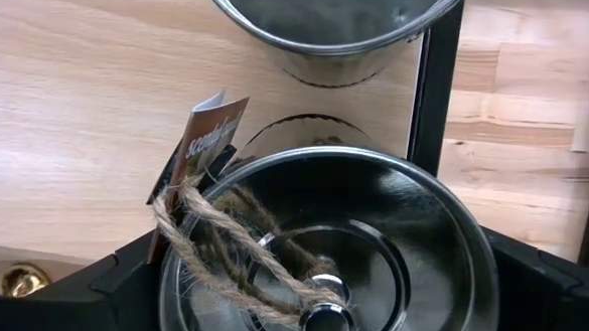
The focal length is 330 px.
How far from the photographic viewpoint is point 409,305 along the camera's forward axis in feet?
0.27

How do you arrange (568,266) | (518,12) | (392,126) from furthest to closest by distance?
(518,12), (392,126), (568,266)

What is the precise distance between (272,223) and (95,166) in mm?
150

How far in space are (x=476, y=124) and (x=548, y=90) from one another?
0.07 m

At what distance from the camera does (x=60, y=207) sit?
0.613ft

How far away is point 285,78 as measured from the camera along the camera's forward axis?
0.17 meters

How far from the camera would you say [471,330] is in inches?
3.20

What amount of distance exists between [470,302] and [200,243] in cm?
6.9

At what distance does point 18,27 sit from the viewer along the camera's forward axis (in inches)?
6.90

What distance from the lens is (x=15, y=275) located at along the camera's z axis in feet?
1.19

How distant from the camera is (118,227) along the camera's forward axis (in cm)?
18.6

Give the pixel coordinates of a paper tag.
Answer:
[206, 137]

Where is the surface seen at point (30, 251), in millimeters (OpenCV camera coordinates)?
(-159, 52, 192)

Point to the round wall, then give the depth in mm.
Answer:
[176,278], 80 mm

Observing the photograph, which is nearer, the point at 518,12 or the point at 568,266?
the point at 568,266

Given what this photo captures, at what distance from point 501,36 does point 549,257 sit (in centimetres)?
28.8

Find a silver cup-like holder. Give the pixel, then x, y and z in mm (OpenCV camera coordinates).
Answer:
(365,236), at (17, 17, 79)

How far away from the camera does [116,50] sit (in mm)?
173

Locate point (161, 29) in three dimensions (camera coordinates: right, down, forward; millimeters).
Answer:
(-69, -71, 169)

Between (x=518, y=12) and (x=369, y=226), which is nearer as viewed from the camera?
(x=369, y=226)
